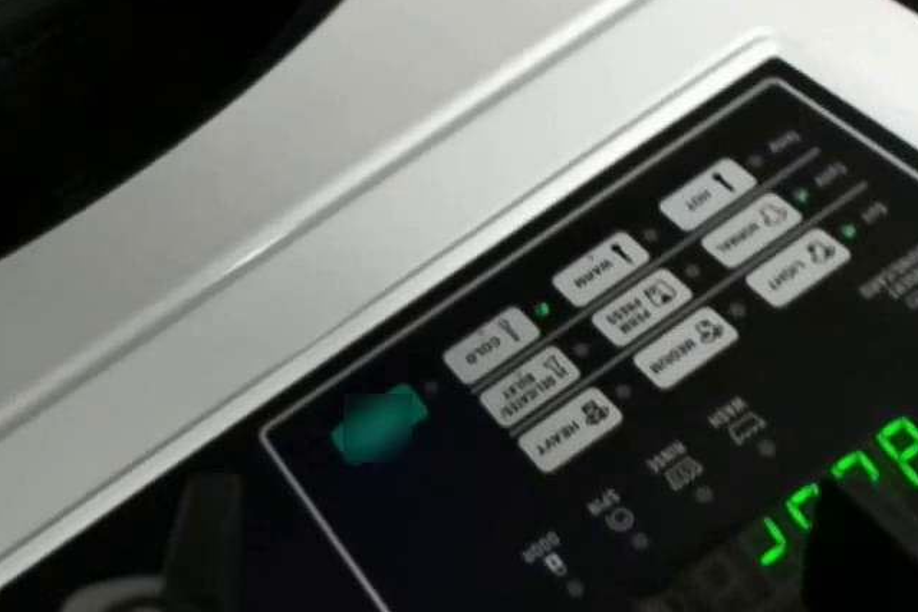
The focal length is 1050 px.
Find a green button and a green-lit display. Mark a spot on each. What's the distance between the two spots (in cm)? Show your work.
Green button: at (381, 425), depth ~ 25.8 cm
Green-lit display: at (902, 454), depth ~ 22.6 cm
Gap in the image plane ~ 11.0 cm
Depth gap = 25.8 - 22.6 = 3.2 cm
Distance = sqrt(gap in the image plane**2 + depth gap**2) = sqrt(11.0**2 + 3.2**2) = 11.5 cm
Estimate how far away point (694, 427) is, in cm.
23.9
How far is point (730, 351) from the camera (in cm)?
24.6
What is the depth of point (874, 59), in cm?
27.7
